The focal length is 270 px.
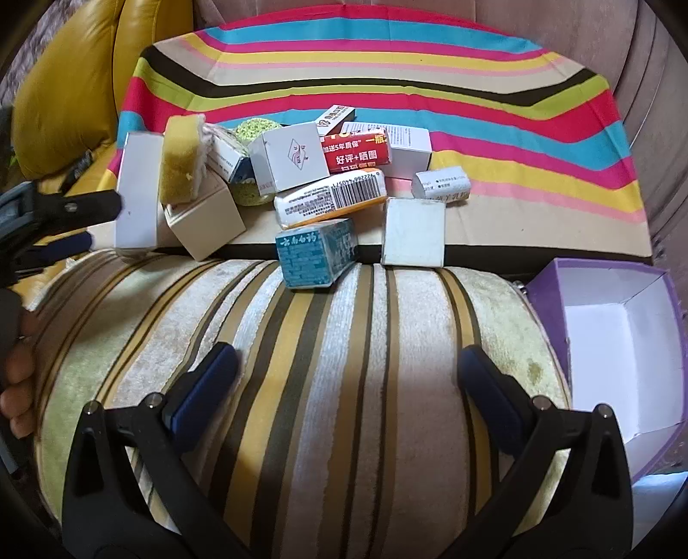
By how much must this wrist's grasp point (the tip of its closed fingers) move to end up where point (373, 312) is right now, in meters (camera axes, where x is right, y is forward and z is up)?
(0.011, -0.008, 0.016)

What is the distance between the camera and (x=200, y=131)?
0.442ft

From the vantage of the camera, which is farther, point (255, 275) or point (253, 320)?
point (255, 275)

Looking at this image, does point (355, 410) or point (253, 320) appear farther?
point (253, 320)

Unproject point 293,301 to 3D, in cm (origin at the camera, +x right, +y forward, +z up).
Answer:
(-2.7, 12.8, -1.7)

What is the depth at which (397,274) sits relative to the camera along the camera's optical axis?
15.2cm

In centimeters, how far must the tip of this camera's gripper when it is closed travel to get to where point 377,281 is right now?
3.6

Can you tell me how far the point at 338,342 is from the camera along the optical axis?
0.106m

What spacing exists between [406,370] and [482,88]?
0.545 m

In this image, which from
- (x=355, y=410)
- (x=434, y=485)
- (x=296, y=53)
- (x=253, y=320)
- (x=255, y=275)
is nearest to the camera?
(x=434, y=485)

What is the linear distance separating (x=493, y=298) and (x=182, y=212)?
20.7 cm

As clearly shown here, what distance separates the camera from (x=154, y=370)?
88 millimetres

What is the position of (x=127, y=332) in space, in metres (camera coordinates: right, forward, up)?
(-0.119, 0.103, -0.035)

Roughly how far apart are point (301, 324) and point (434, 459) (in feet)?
0.258

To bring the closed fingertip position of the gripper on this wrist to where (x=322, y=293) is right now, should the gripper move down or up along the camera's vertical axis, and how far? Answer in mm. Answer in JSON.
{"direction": "up", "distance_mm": 23}

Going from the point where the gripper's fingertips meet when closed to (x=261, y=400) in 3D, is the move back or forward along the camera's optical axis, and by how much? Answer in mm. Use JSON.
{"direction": "back", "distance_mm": 44}

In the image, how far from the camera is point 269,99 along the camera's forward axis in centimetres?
34.8

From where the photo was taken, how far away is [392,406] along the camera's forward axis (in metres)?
0.084

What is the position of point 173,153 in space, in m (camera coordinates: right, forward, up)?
(-0.106, 0.125, 0.070)

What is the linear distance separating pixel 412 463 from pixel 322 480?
0.097ft

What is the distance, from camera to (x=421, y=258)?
16.2 centimetres

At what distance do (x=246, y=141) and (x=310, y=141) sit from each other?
81 millimetres

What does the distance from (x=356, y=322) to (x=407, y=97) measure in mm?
372

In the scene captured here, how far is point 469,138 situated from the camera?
0.276 m

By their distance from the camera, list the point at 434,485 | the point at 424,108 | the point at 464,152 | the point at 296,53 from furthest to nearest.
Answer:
the point at 296,53 → the point at 424,108 → the point at 464,152 → the point at 434,485

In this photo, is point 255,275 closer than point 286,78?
Yes

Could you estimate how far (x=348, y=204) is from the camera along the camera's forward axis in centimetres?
16.8
